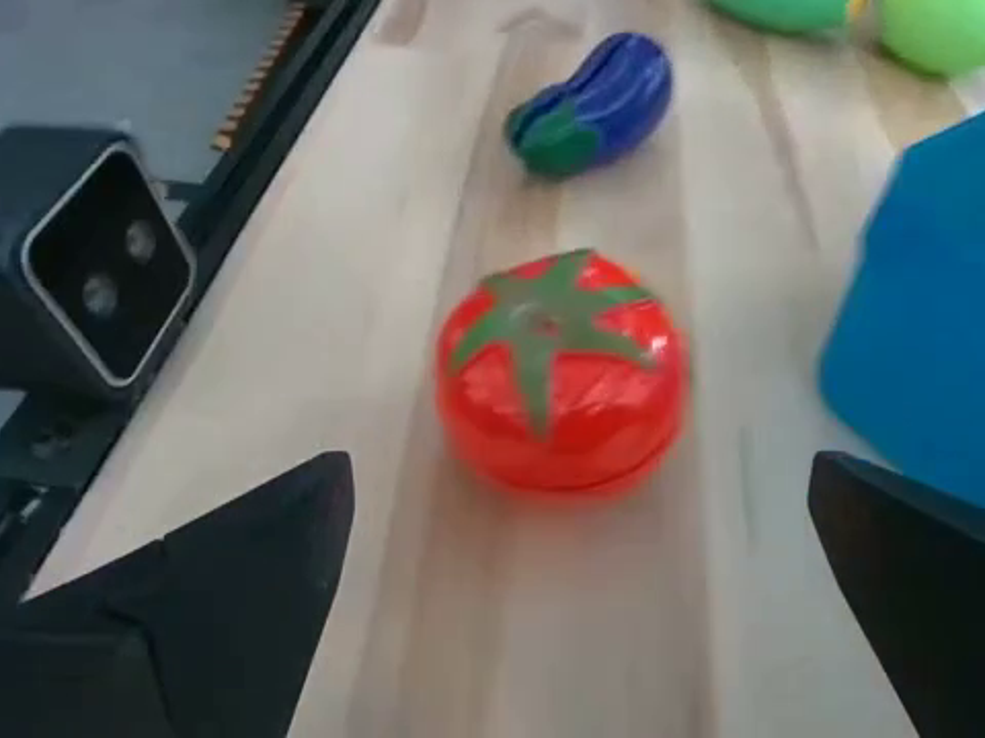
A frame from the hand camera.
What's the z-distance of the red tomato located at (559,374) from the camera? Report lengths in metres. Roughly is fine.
The depth is 0.13 m.

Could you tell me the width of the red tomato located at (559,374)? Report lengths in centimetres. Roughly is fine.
Somewhere near 5 cm.

